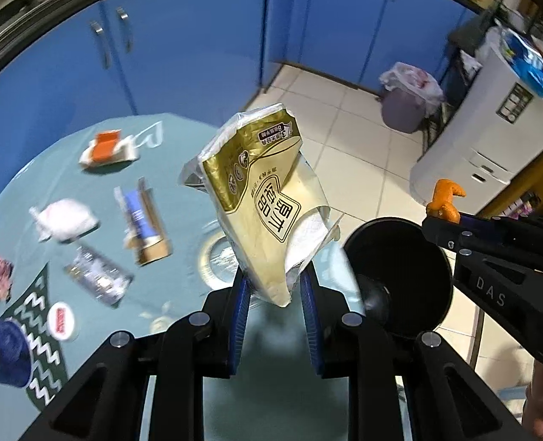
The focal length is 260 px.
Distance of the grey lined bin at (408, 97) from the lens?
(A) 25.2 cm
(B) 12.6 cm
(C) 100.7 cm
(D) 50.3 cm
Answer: C
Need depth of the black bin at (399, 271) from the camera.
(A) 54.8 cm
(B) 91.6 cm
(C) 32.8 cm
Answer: A
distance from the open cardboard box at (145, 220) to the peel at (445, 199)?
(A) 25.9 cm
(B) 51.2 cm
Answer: A
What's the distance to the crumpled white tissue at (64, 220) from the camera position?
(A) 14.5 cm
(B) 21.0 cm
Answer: B
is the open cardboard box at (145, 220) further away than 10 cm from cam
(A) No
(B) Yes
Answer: B
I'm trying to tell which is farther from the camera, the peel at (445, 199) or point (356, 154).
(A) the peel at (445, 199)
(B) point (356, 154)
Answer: B
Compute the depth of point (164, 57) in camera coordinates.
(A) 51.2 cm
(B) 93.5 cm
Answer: A
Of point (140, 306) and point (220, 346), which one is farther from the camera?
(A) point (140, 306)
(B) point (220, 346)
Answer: A
